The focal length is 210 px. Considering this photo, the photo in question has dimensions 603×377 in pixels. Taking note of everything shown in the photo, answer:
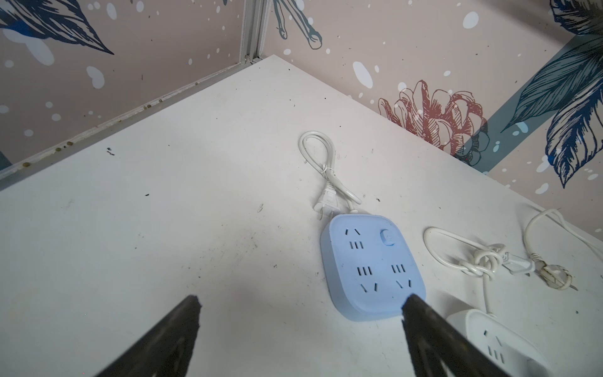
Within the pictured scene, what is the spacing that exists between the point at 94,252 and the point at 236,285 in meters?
0.116

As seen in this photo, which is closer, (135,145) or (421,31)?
(135,145)

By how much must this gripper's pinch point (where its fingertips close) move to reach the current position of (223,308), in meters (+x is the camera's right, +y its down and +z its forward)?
(-0.063, 0.046, 0.083)

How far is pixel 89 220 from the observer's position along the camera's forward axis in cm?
18.4

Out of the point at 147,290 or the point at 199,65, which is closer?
the point at 147,290

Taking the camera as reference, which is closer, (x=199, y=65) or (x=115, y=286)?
(x=115, y=286)

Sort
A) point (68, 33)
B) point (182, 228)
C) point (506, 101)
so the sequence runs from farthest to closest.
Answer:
1. point (506, 101)
2. point (68, 33)
3. point (182, 228)

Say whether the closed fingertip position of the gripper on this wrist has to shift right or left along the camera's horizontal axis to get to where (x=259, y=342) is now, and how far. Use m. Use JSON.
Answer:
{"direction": "left", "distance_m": 0.032}

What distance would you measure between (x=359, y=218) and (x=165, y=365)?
204 mm

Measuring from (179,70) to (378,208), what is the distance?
40.6 centimetres

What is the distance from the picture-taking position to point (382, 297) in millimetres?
195

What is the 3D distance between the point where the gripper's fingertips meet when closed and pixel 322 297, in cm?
12.8

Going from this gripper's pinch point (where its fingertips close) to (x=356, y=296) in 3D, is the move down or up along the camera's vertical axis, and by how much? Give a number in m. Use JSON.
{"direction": "down", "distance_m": 0.043}

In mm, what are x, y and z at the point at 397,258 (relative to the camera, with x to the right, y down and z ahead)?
(104, 75, 227)

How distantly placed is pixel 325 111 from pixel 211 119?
0.723 ft

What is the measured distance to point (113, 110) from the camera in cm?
30.7

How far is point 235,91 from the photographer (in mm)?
367

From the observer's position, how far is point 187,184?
0.234 meters

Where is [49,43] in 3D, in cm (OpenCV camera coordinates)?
(-26.0, -13.6, 21.9)

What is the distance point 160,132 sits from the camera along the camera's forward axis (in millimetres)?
264

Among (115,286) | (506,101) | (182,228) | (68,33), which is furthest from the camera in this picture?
(506,101)

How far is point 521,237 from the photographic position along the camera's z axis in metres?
0.378

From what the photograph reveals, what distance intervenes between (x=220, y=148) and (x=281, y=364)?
9.03 inches

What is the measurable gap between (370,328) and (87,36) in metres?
0.428

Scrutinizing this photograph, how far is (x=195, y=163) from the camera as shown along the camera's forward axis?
254 millimetres

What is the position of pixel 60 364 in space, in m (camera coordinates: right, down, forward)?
(-0.150, 0.106, 0.132)

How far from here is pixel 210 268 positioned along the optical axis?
0.192 metres
